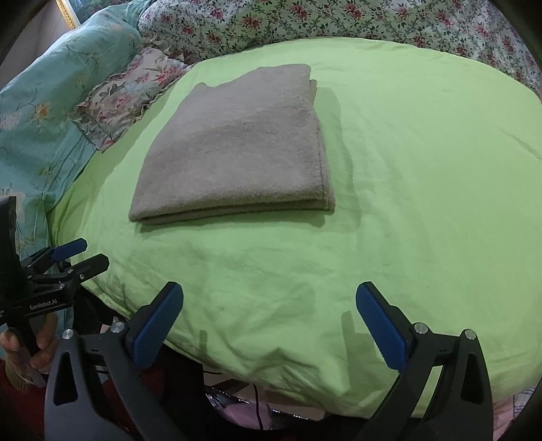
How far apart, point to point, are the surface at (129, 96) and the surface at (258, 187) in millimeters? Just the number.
636
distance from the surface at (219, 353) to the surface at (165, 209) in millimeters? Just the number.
153
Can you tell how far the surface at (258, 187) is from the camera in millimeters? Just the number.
173
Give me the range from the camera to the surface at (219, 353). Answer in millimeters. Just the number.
147
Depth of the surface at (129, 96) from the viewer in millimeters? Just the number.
455
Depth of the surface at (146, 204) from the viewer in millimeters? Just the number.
210
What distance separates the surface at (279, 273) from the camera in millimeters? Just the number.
163
